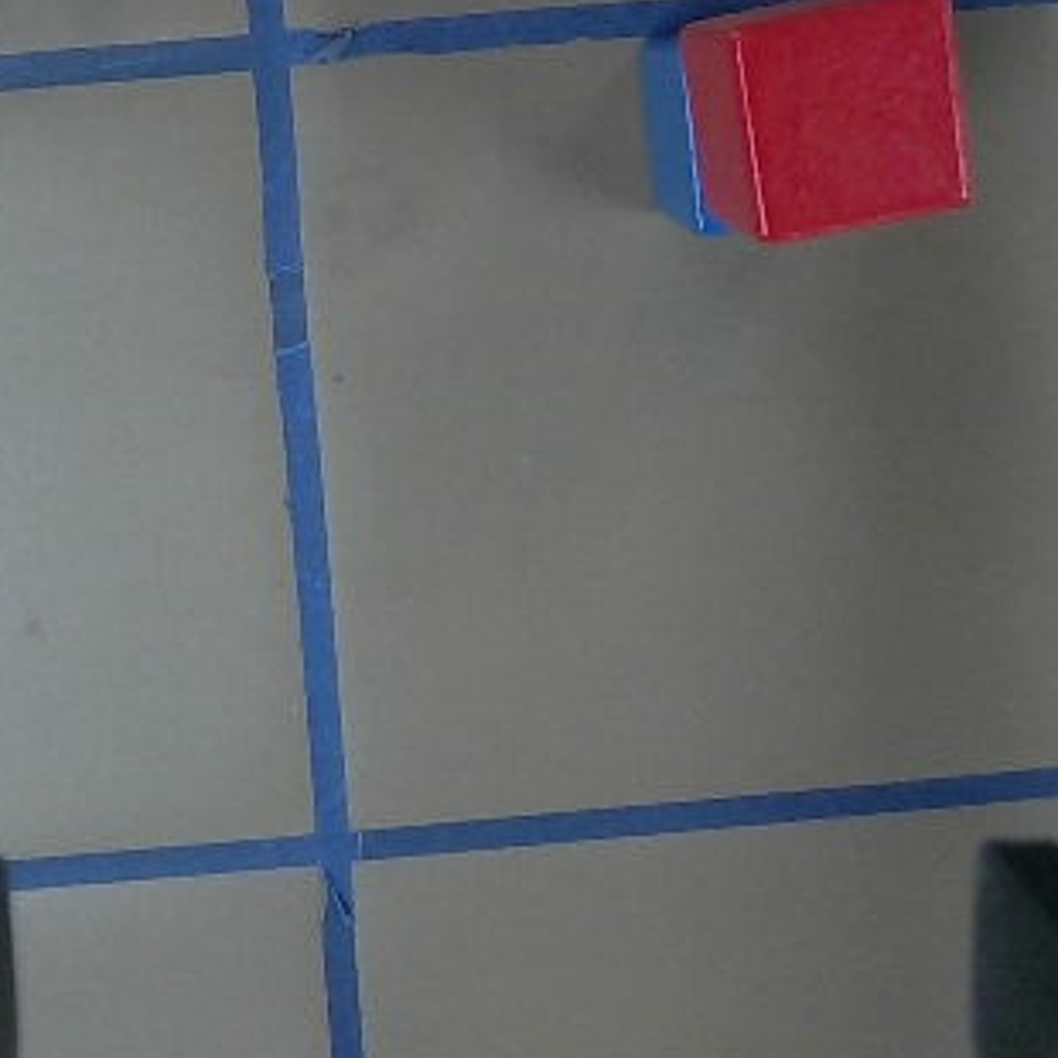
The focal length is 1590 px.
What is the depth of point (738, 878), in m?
0.490
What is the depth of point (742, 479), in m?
0.466
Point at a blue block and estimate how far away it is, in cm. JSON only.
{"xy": [674, 158], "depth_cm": 41.5}
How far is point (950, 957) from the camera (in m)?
0.498
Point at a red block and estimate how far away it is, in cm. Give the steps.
Location: (824, 100)
Edge pixels: (693, 135), (960, 97)
Size in the image = sqrt((960 - 693)**2 + (135 - 97)**2) = 270 px
Actual size ~ 6.1 cm
Depth = focal length * actual size / size in the image = 1590 * 6.1 / 270 = 35.9 cm
